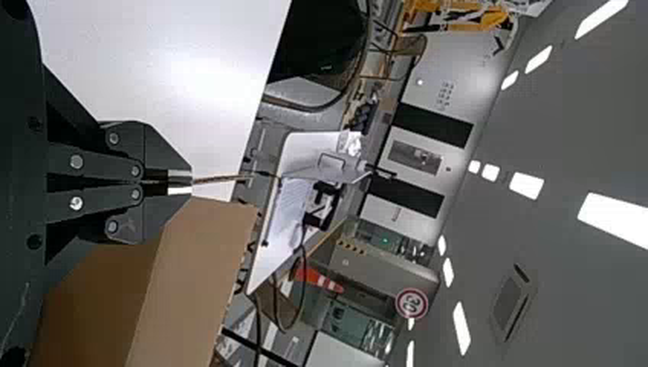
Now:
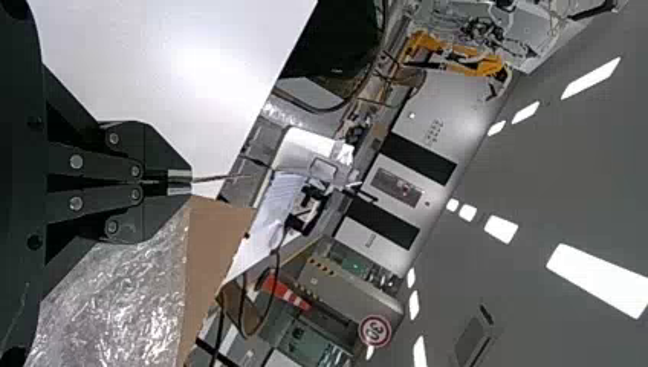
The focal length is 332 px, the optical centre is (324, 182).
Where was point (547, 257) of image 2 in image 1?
[577, 209]
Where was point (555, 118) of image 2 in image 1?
[571, 61]
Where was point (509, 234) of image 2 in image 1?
[535, 190]
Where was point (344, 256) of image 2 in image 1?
[372, 232]
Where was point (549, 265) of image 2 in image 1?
[580, 216]
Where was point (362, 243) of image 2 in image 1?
[388, 218]
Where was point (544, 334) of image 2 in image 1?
[582, 287]
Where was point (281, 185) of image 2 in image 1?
[291, 190]
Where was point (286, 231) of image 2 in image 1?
[305, 229]
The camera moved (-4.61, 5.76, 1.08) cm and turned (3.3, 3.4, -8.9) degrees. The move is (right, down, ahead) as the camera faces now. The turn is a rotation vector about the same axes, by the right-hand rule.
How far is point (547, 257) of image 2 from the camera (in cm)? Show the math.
In image 1: (577, 209)
Lens distortion: small
With the camera's turn undone = (577, 209) rotated by (-3.3, -3.4, 8.9) degrees = (541, 263)
Shift in x = 541 − 547 = -6 px, too small to triangulate
Estimated depth ≈ 334.0 cm
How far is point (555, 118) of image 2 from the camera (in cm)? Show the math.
In image 1: (571, 61)
Lens distortion: small
With the camera's turn undone = (571, 61) rotated by (-3.3, -3.4, 8.9) degrees = (551, 122)
Shift in x = 551 − 555 = -4 px, too small to triangulate
Estimated depth ≈ 508.4 cm
